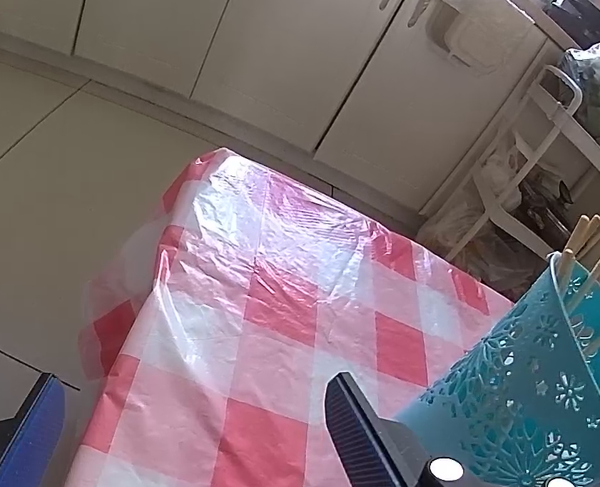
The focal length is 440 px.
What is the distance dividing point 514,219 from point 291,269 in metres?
0.849

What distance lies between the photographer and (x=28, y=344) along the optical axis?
584mm

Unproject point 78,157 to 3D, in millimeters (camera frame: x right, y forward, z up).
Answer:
(-496, 900, 204)

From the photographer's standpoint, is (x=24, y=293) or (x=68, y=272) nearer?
(x=24, y=293)

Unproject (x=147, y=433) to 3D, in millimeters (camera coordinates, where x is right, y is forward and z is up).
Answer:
(-74, 198, -97)

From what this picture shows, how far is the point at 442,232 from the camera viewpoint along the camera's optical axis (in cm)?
113.3

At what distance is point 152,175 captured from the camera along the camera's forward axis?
0.979 metres

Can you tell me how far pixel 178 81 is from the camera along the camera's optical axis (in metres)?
1.108

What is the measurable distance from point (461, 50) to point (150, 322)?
3.035ft

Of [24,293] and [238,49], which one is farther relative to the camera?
[238,49]

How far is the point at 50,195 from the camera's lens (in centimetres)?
79.2

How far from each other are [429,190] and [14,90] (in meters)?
1.196

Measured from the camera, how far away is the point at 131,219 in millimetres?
863

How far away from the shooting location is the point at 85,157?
911 millimetres

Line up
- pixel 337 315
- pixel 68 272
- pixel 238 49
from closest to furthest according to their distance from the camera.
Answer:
pixel 337 315
pixel 68 272
pixel 238 49

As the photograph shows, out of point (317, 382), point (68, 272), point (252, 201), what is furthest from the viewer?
point (68, 272)

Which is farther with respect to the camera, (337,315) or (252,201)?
(252,201)

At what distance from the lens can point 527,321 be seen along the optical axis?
200mm

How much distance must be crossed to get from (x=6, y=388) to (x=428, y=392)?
58.3 centimetres

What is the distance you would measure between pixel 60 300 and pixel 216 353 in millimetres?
543

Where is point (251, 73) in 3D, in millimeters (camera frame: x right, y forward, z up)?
(-109, 1078, 442)

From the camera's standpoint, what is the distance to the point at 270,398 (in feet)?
0.831

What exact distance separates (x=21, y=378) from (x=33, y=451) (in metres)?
0.605
